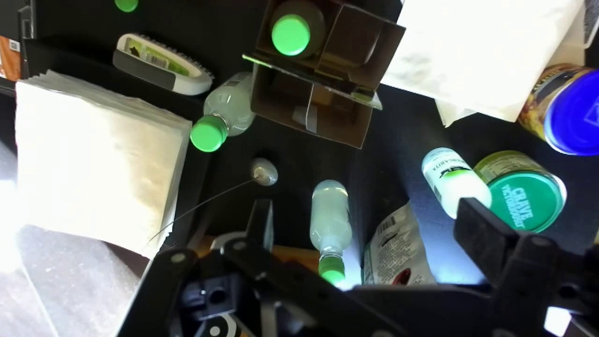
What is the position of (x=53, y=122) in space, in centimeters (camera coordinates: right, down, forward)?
(-25.8, -5.0, 35.7)

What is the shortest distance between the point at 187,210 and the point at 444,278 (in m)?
0.40

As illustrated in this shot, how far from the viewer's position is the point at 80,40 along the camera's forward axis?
40.9 centimetres

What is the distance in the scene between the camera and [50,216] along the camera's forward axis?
40.5 cm

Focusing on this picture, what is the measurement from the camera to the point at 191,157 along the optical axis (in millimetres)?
424

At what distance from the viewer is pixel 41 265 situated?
561 mm

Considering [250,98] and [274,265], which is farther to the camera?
[250,98]

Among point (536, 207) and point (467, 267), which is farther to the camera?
point (467, 267)

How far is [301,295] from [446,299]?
40 mm

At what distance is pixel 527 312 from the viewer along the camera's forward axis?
7.7cm

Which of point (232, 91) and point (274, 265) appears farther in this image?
point (232, 91)

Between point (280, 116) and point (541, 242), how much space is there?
255 millimetres

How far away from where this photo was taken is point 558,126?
350 millimetres

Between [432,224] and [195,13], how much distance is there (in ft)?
1.34

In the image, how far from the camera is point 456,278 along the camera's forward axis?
1.729ft

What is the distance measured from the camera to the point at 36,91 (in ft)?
1.12

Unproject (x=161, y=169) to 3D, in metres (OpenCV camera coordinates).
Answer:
(-0.153, -0.001, 0.373)
